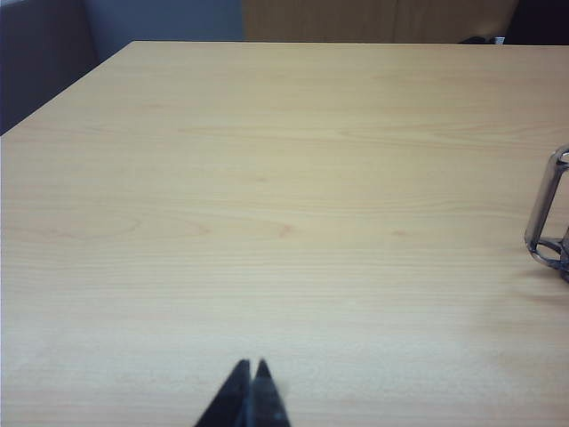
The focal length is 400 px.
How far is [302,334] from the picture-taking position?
25.3 centimetres

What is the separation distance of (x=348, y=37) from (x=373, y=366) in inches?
52.71

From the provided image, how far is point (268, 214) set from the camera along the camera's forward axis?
354 mm

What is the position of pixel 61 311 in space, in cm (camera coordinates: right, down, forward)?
(-15.3, 6.5, 27.0)

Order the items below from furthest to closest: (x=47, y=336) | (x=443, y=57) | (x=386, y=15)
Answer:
(x=386, y=15)
(x=443, y=57)
(x=47, y=336)

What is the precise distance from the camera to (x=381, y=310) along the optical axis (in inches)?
10.55

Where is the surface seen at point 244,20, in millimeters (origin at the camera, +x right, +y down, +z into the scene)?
(-157, -649, 1352)

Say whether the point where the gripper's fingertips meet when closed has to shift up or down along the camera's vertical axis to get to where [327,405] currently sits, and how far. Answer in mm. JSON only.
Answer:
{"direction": "down", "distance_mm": 64}

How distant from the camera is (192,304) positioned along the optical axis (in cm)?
27.4

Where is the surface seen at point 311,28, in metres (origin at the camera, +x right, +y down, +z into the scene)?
(0.066, -0.623, 1.360)

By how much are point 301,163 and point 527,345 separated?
26.1 cm

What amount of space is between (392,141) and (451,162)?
7.0cm

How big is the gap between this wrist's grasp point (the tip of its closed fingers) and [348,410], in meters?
0.143

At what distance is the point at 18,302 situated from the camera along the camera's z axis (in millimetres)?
276

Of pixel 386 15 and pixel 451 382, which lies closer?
pixel 451 382

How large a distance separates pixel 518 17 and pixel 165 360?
147.0cm

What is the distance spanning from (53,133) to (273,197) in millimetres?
304

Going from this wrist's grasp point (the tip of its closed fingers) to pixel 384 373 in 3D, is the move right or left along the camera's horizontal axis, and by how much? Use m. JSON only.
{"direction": "right", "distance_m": 0.062}

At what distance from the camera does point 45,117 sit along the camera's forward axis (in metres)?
0.528

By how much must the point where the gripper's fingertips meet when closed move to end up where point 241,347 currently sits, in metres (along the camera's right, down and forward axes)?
(-0.022, 0.043, 0.151)

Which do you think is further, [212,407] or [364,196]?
[364,196]

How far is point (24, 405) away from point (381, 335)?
206 mm

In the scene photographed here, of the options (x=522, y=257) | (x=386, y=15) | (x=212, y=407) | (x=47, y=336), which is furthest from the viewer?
(x=386, y=15)

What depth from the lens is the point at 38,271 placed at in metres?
0.300

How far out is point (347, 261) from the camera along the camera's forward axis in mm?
306

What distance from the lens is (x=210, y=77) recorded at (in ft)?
2.131
